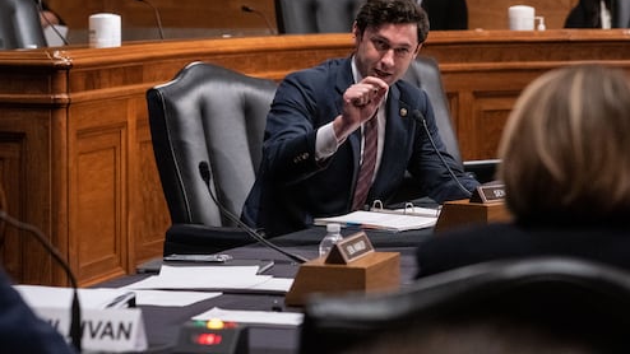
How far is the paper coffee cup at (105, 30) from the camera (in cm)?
769.0
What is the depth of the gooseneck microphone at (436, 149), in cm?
578.5
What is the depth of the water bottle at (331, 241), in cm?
438.5
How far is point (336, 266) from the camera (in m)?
3.566
